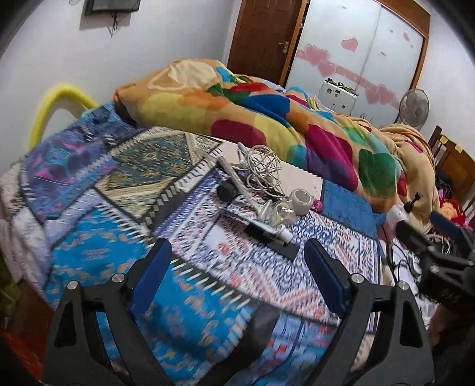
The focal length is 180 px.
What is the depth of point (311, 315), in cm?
16.0
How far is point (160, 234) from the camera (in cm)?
20.2
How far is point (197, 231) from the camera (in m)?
0.218
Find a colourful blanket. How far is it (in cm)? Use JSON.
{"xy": [198, 97], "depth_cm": 44.4}
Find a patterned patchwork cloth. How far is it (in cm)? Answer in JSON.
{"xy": [88, 202], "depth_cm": 20.7}
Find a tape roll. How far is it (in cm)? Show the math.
Location: (302, 200)
Edge pixels: (298, 188), (306, 213)
Span in the image = sqrt((306 - 298)^2 + (213 - 188)^2) = 26 px
Actual span: about 4.0 cm
Depth = focal length * actual span / span in the image = 180 * 4.0 / 26 = 27.7 cm
